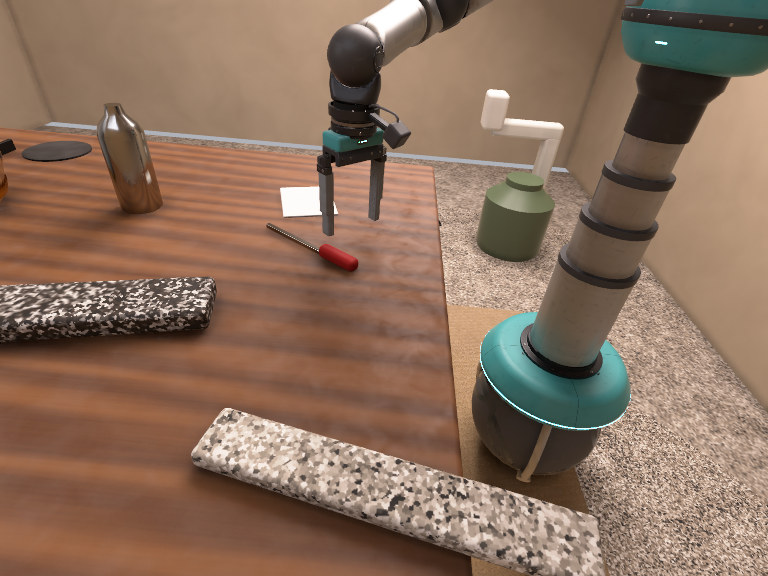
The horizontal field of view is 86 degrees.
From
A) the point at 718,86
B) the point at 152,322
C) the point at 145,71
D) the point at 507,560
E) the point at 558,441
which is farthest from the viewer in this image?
the point at 145,71

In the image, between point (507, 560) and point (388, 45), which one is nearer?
point (507, 560)

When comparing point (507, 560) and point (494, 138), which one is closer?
point (507, 560)

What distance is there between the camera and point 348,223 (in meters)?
0.747

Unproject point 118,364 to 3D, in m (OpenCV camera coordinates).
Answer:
(-0.288, 0.083, 0.449)

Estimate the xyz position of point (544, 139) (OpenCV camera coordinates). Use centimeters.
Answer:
(79.4, -73.5, 204.7)

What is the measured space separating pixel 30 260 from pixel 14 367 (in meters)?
0.229

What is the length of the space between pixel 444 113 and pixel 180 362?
10.256 ft

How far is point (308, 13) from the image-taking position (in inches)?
111.66

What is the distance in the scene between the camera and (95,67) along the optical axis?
3.124 m

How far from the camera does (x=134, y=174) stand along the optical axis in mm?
682

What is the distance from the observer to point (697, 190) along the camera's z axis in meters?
1.848

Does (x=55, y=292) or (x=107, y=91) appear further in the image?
(x=107, y=91)

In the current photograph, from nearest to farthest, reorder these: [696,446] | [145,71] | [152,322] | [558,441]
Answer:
[152,322], [558,441], [696,446], [145,71]

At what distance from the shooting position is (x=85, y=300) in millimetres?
484

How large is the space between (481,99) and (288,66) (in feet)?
4.745

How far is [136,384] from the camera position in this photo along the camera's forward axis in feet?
1.408

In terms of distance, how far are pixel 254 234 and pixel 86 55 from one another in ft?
11.548

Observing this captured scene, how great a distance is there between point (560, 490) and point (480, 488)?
97.4cm

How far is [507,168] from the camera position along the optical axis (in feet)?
10.629

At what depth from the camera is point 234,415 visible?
0.384 meters

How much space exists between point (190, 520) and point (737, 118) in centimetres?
224.0

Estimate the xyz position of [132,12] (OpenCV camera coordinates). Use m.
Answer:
(-1.763, -1.931, 2.899)
